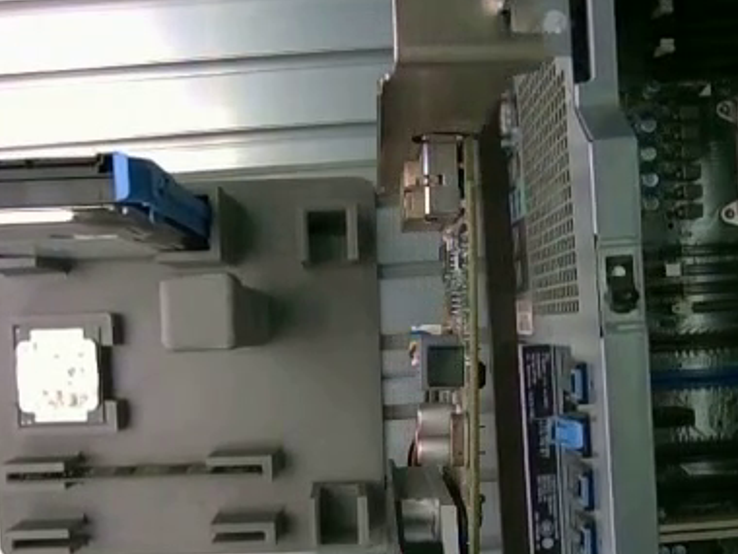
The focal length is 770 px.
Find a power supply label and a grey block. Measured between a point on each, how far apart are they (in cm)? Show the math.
Power supply label: pixel (540, 387), depth ≈ 42.1 cm
Grey block: pixel (208, 313), depth ≈ 28.7 cm
Gap across the image ≈ 15.4 cm
Depth gap = 42.1 - 28.7 = 13.4 cm
Distance = √(gap across the image² + depth gap²) = √(15.4² + 13.4²) = 20.4 cm
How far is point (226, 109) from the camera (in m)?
0.427
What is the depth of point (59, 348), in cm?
41.1
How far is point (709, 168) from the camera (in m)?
0.412
